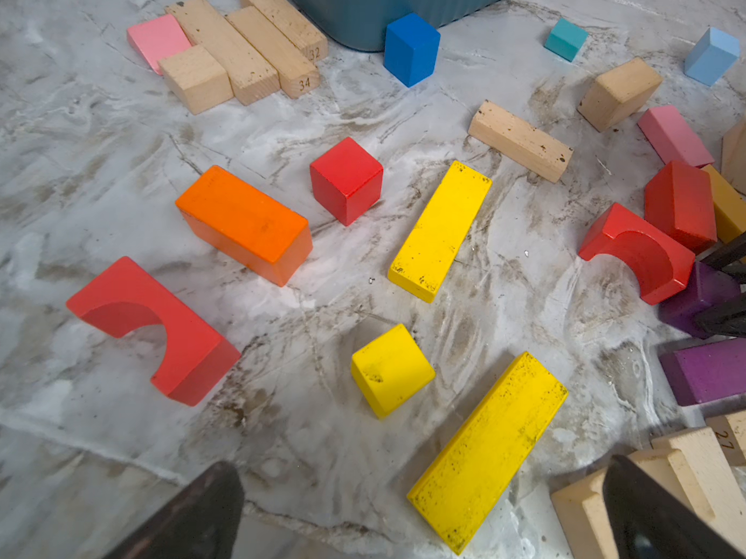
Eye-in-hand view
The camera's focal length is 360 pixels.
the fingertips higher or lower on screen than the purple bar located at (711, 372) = lower
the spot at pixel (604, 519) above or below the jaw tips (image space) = below
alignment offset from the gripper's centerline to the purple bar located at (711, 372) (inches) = right: 6 / down: 2
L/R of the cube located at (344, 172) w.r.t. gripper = left
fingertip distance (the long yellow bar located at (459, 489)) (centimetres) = 7
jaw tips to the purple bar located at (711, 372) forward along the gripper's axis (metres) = 0.10
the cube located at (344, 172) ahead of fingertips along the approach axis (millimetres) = 135
